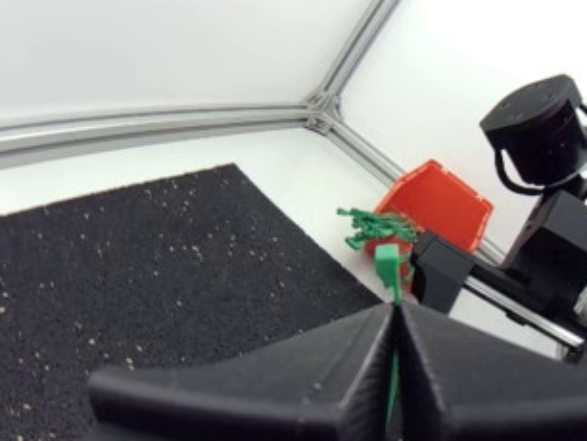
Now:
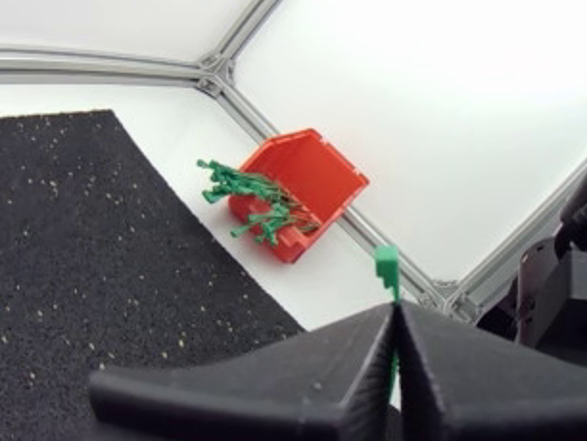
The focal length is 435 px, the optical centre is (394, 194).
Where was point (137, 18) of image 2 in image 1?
[242, 68]
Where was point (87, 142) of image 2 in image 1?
[218, 200]
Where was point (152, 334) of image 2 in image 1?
hidden
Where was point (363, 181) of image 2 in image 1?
[487, 206]
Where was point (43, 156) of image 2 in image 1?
[178, 221]
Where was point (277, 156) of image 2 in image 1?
[406, 193]
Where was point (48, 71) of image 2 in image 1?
[162, 132]
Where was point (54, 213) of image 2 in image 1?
[204, 279]
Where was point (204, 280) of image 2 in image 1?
hidden
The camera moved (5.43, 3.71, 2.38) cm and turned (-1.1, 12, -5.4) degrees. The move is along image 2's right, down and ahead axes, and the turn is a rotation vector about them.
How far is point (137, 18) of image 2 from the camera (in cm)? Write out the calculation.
In image 1: (242, 68)
Lens distortion: too large to triangulate
Depth by eye ≈ 58.2 cm
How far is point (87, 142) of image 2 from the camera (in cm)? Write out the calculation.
In image 1: (218, 200)
Lens distortion: too large to triangulate
Depth by eye ≈ 43.3 cm
